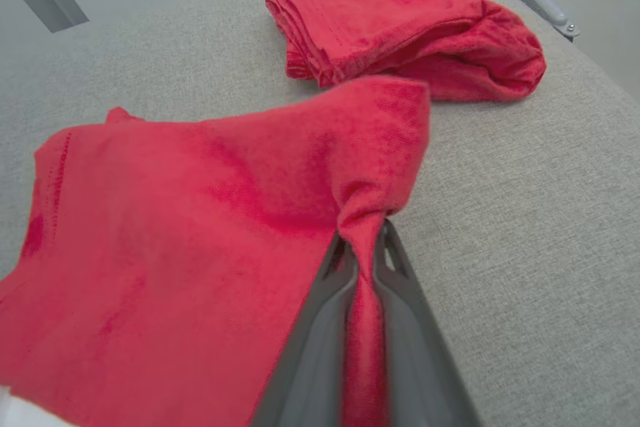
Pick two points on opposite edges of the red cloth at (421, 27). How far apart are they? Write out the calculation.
Actual size ≈ 17.1 cm
Edge pixels: (271, 14), (536, 38)
Size in the image = √((536 - 271)² + (38 - 14)²) = 266 px
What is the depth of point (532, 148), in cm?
19.8
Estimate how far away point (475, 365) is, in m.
0.144
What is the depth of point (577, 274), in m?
0.159
